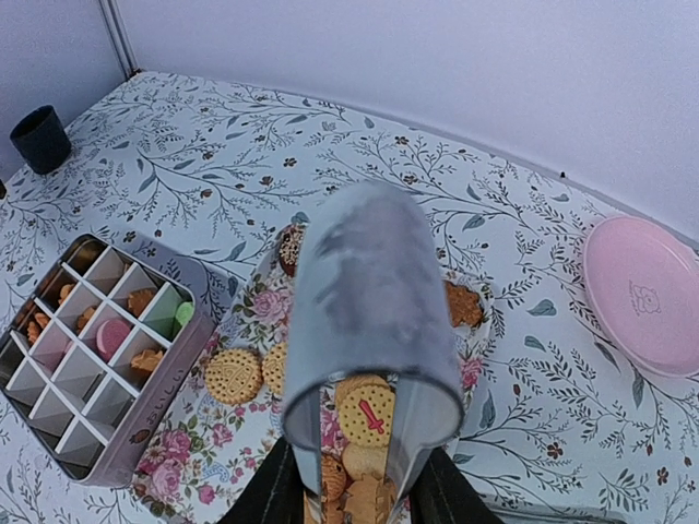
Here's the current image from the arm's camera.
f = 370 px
If the round tan biscuit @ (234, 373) is struck on the side facing away from the pink cookie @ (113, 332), which way does it get knocked from the camera's view, right or left? left
Which way does the pink plate @ (641, 275) travel if it's shoved inward, toward the photo's middle, right or left? left
Which way should I push the round tan biscuit to get it farther from the pink cookie: right or left, from the camera's view? right
